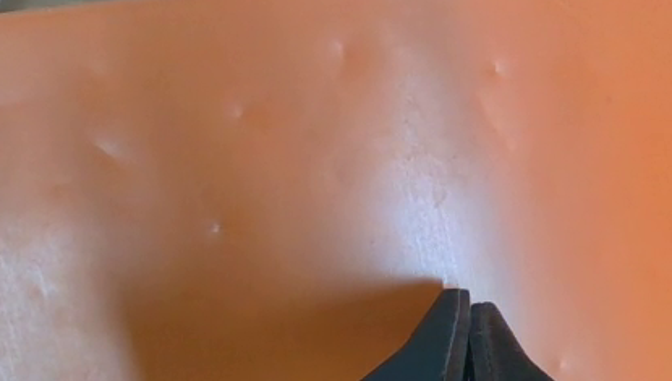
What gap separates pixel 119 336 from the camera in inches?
5.52

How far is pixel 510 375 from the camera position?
0.093m

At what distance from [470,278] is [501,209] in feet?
0.054

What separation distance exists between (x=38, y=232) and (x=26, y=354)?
2.2 cm

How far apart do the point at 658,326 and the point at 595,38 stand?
0.072 metres

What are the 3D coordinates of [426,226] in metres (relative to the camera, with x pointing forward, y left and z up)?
(0.149, -0.020, -0.008)

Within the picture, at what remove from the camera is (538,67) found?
152mm

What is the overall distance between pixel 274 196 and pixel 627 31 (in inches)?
3.54

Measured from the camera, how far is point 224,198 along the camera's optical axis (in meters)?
0.142

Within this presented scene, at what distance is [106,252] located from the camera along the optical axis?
0.456 feet

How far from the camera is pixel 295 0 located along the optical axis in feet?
0.475

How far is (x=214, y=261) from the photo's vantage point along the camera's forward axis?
0.467ft

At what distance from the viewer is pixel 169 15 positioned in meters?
0.141

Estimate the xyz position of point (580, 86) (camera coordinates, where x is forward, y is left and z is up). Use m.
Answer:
(0.155, -0.056, 0.024)

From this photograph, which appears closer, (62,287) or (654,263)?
(62,287)

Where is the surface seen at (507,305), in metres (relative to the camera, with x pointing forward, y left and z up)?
(0.153, -0.039, -0.026)

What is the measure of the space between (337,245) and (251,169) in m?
0.023

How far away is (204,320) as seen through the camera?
0.469 feet

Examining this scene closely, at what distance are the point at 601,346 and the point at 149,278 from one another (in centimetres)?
10.1
